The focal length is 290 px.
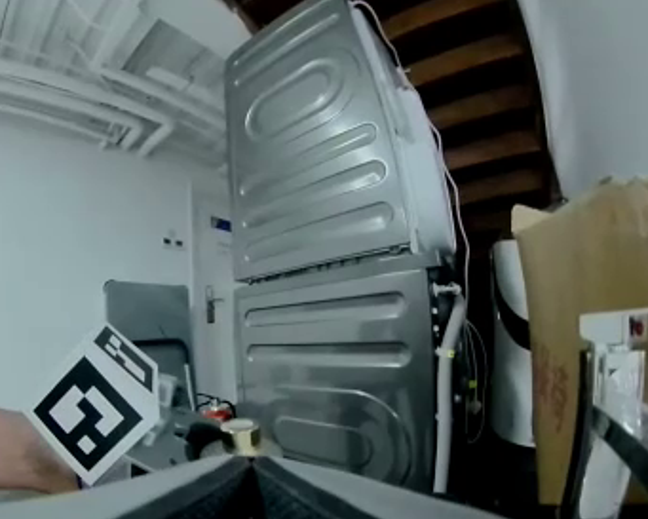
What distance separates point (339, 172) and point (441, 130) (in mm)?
1508

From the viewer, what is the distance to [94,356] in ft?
0.40

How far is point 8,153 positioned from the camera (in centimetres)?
120.5

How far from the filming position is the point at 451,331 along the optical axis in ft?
1.76

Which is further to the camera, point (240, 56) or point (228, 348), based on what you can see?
point (228, 348)

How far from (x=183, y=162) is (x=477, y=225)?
8.985ft

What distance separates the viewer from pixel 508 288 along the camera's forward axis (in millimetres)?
1088

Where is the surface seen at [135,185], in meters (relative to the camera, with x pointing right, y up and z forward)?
(-1.534, 0.683, 2.074)

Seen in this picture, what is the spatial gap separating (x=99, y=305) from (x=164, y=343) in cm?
55.5

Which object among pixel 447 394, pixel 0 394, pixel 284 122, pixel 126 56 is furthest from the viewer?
pixel 126 56

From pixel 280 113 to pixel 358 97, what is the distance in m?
0.23

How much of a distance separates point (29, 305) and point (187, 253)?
1.38m

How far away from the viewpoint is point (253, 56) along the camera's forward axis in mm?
860

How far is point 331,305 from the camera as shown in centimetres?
61.8

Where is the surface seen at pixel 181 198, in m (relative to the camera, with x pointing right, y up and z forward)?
(-1.304, 0.611, 2.474)

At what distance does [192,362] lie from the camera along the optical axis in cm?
189.1

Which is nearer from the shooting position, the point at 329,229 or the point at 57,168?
the point at 329,229

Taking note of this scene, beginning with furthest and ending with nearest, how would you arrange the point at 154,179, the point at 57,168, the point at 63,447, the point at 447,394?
the point at 154,179
the point at 57,168
the point at 447,394
the point at 63,447

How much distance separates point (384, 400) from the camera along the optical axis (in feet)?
1.75

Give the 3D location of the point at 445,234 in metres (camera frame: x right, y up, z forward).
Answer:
(0.257, 0.055, 0.615)

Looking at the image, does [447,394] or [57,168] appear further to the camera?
[57,168]

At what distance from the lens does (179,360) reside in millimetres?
1799

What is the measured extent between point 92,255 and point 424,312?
2.13m
